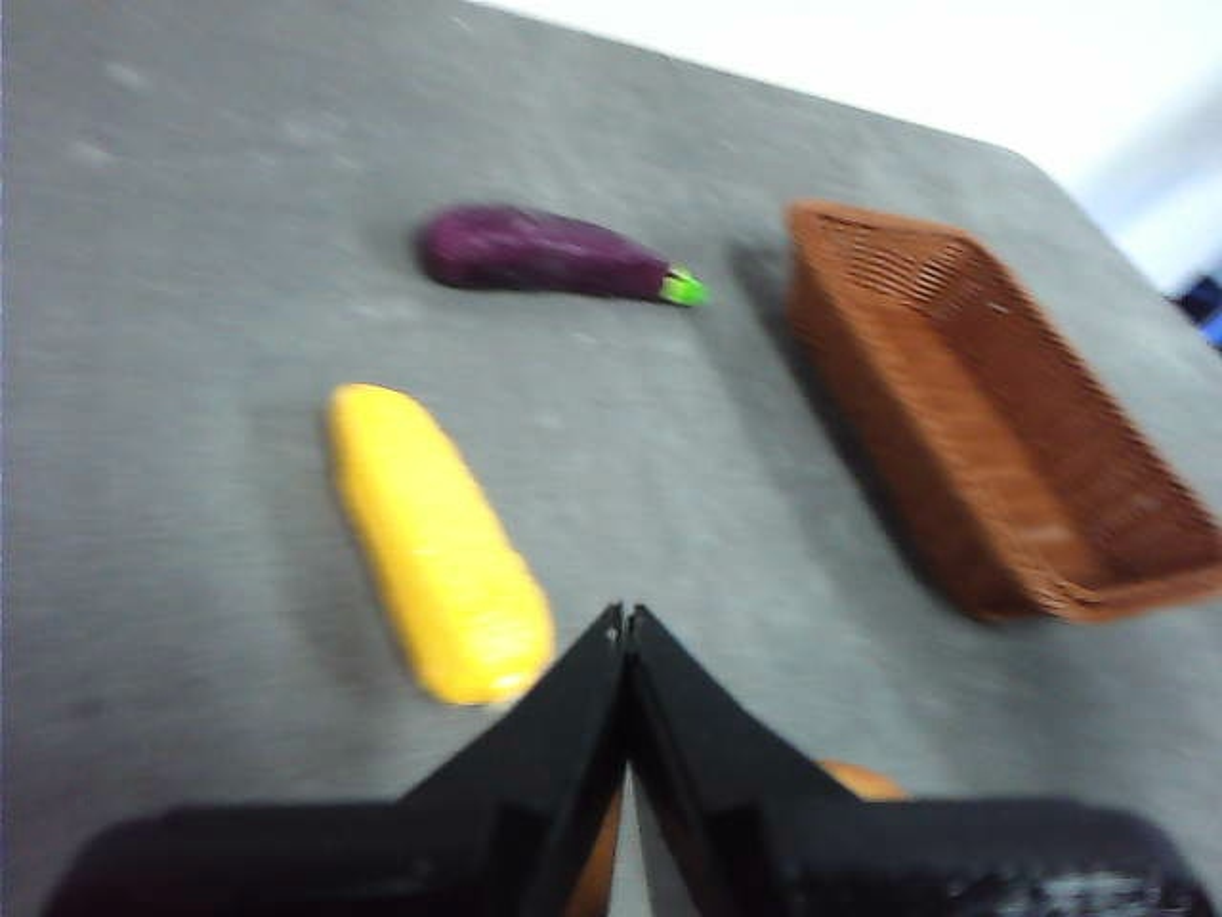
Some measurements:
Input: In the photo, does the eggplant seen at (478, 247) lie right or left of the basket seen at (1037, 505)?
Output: left
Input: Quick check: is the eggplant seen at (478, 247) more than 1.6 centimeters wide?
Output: yes
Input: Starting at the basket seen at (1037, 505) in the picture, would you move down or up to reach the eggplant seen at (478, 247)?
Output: up
